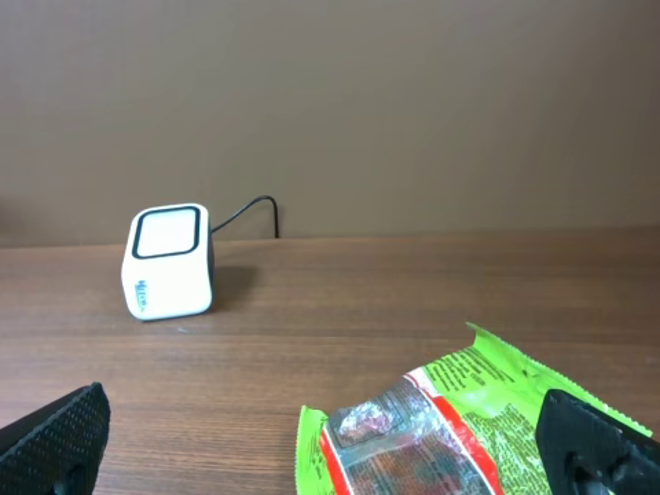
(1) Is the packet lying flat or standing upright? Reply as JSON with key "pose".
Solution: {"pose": "lying flat"}
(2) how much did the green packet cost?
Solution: Can't tell from the photo.
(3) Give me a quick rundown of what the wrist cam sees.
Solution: A brown wood-grain tabletop against a plain greyish-brown wall or panel. A small white boxy device with a black cable sits at the back left, and a bright green packet with red stripes and a see-through window lies at the front right. Dark gripper fingers show at both lower corners.
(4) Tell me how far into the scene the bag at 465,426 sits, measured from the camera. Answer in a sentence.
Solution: Looking through the camera, the bag at 465,426 is about 0.254 metres away.
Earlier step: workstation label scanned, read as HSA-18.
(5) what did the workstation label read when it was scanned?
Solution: The workstation label read HSA-18.
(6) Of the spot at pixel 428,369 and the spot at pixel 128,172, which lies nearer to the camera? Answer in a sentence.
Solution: For the spot at pixel 428,369 versus the spot at pixel 128,172, closer to the camera is the spot at pixel 428,369.
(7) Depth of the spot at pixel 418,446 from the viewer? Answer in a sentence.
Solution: The spot at pixel 418,446 appears at a camera distance of 0.250 metres.
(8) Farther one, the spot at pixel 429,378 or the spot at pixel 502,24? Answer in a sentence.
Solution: From the camera's viewpoint, the farther of the spot at pixel 429,378 and the spot at pixel 502,24 is the spot at pixel 502,24.
